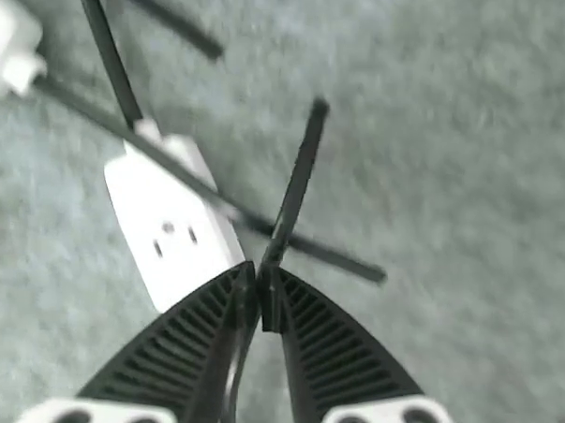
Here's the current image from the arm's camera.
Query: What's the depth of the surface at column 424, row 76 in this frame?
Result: around 0.142 meters
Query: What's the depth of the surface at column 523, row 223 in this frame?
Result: around 0.154 meters
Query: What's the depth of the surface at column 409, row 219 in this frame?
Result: around 0.154 meters
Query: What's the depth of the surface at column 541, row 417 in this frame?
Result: around 0.175 meters
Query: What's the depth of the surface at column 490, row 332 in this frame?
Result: around 0.165 meters
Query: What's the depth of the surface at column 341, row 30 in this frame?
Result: around 0.139 meters
